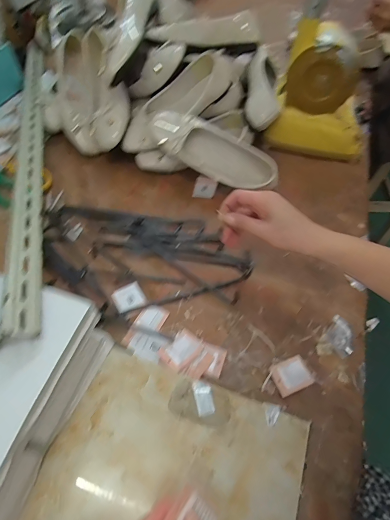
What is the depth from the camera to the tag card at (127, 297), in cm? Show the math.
Opposite edges: (114, 304), (142, 291)
True span parallel to the image plane ≈ 4.7 cm
Span in pixels = √((142 − 114)² + (304 − 291)²) = 31 px
Focal length ≈ 320 px
Distance = focal length × true span ÷ span in pixels = 320 × 4.7 ÷ 31 = 48.5 cm
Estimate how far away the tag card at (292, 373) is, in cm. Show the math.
Opposite edges: (274, 384), (307, 367)
True span parallel to the image plane ≈ 4.9 cm
Span in pixels = √((307 − 274)² + (384 − 367)²) = 37 px
Distance = focal length × true span ÷ span in pixels = 320 × 4.9 ÷ 37 = 42.4 cm
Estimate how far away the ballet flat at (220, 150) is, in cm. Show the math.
Opposite edges: (150, 120), (275, 185)
True span parallel to the image plane ≈ 25.9 cm
Span in pixels = √((275 − 150)² + (185 − 120)²) = 141 px
Distance = focal length × true span ÷ span in pixels = 320 × 25.9 ÷ 141 = 58.8 cm
